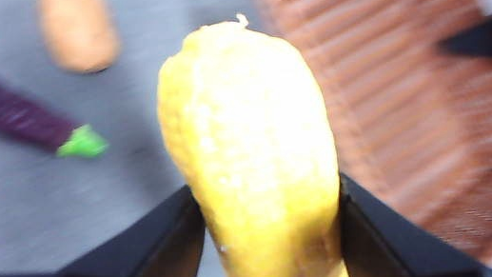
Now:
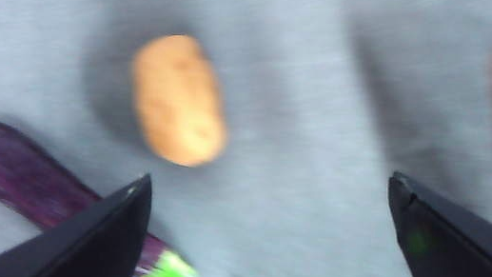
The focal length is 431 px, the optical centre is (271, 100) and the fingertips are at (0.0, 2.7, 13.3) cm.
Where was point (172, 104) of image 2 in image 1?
[69, 19]
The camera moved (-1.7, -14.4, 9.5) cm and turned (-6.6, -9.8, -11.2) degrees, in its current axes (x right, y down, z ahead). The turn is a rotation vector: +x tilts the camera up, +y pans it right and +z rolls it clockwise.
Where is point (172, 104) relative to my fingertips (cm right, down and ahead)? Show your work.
In image 1: (69, 19)
Lens distortion: small
Corrected for the turn = (69, 19) rotated by (6.6, 9.8, 11.2) degrees = (171, -57)
Disparity in y = -57 − 104 = -161 px
Pixels from centre = -57 − 100 = -157 px
Depth = (focal length × move down − pixels from centre × move ahead) ÷ disparity = (431 × (-14.4) − (-157) × 9.5) ÷ (-161) = (-6206.4 − (-1491.5)) ÷ (-161) = -4714.9 ÷ (-161) = 29.3 cm
Right of the camera = (x − centre x) × depth ÷ focal length = (172 − 271) × 29.3 ÷ 431 = -6.7 cm
Down from the camera = (y − centre y) × depth ÷ focal length = (104 − 100) × 29.3 ÷ 431 = 0.3 cm
Offset = (right, down, depth) − fingertips = (-6.7, 0.3, 29.3) − (0.0, 2.7, 13.3) = (-6.7, -2.4, 16.0) cm
If I closed now, would that point be between the fingertips? no
